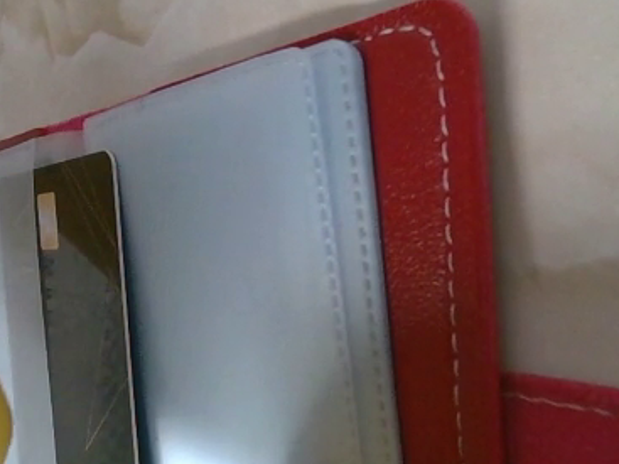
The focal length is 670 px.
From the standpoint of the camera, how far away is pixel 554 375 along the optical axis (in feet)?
0.235

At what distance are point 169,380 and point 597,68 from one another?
0.259 ft

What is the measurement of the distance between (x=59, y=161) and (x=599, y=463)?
106 mm

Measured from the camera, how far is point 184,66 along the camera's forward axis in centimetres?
11.1

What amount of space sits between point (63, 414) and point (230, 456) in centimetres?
5.0

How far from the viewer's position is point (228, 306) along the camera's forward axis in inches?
3.86

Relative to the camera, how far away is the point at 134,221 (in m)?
0.113

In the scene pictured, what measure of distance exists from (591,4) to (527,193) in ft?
0.064

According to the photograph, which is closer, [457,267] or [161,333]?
[457,267]

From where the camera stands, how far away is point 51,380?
136 mm

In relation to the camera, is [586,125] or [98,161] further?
[98,161]

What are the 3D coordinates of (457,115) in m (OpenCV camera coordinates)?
(0.016, -0.013, 0.074)

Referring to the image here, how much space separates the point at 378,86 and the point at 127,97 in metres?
0.061

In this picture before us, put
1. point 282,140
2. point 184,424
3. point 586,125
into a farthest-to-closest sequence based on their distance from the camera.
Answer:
point 184,424, point 282,140, point 586,125

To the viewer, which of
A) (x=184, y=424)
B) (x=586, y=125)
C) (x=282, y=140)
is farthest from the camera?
(x=184, y=424)

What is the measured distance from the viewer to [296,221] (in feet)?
0.289

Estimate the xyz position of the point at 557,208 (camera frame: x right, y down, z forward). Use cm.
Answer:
(2.6, -0.2, 7.1)

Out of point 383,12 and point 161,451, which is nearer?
point 383,12

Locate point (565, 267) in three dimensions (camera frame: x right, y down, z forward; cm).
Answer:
(2.7, 0.4, 7.0)

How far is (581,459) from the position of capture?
2.74 inches

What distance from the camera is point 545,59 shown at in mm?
70

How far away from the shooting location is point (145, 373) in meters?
0.115
